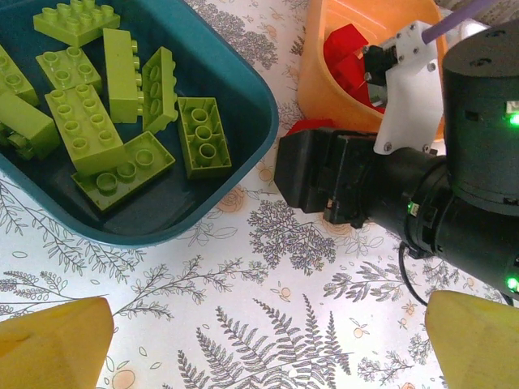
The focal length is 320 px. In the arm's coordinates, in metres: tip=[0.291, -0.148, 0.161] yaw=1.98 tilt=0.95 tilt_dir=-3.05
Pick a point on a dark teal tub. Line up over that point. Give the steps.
Dark teal tub: at (235, 105)
Spot straight below the gripper: (183, 327)
Error right in the picture ≈ 0.020 m
Error up in the picture ≈ 0.167 m
Picture right, in the arm's axes = (cos(yaw), sin(yaw)) = (cos(1.98), sin(1.98)) = (-0.398, 0.917)
Picture up, in the arm's axes = (-sin(yaw), cos(yaw)) = (-0.917, -0.398)
Move = error right · picture right + error up · picture up = 0.020 · (-0.398, 0.917) + 0.167 · (-0.917, -0.398) = (-0.161, -0.048) m
Target = tip + move = (0.291, -0.148) + (-0.161, -0.048) = (0.130, -0.196) m
Length of the move = √((-0.161)² + (-0.048)²) = 0.168 m
Lined up before moving (within 0.02 m)? 0.168 ≥ 0.02, so no
